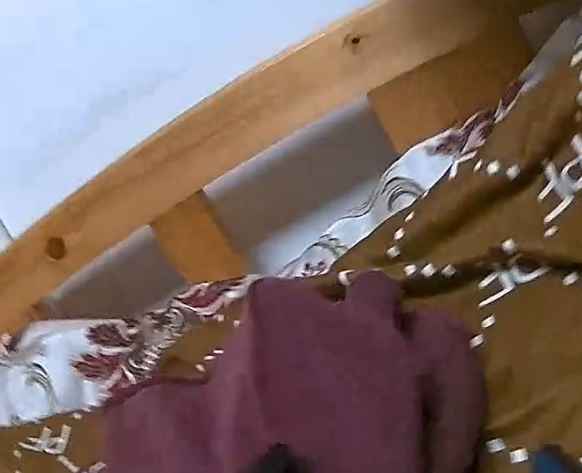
| range to the spot at <494, 111> | 15 inches. |
| the spot at <503, 204> or the spot at <319, 140> in front | The spot at <503, 204>. |
| dist the spot at <201, 35> to the spot at <503, 204> | 13 inches. |
| real distance the spot at <140, 235> to the spot at <220, 103> | 5 inches. |
| the spot at <201, 35> depth estimate | 19 inches. |
| viewer distance to the spot at <99, 5> | 20 inches. |
| the spot at <220, 103> camera depth | 17 inches. |
